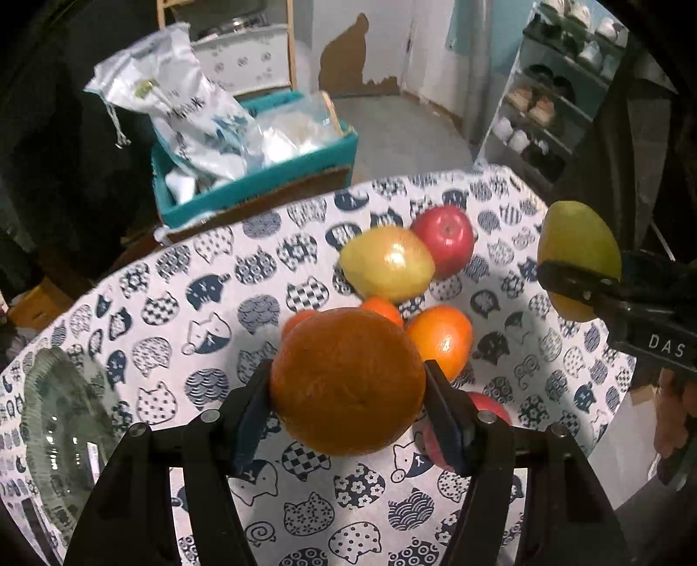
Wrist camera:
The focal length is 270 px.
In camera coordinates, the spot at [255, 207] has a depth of 39.2 cm.
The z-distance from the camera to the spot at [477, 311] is 26.3 cm.
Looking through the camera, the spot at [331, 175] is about 43.6 cm away.
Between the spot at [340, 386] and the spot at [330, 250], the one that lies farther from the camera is the spot at [330, 250].
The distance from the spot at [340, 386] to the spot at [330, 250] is 20.1 cm.
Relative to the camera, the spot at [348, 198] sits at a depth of 28.2 cm.
